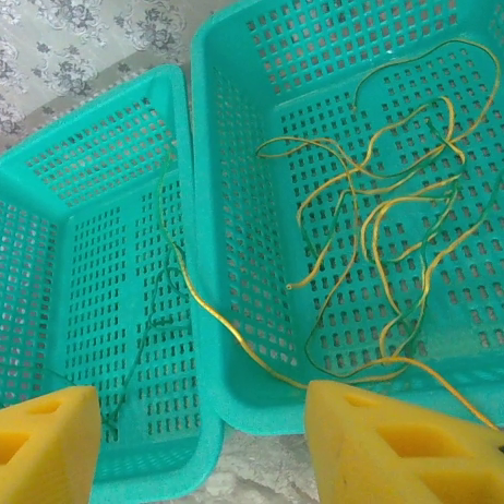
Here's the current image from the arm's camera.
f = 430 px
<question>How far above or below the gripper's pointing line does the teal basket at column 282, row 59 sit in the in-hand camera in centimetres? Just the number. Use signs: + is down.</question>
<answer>-5.8</answer>
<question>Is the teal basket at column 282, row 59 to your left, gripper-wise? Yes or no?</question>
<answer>no</answer>
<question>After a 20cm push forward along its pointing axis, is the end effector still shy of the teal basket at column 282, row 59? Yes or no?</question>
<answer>yes</answer>
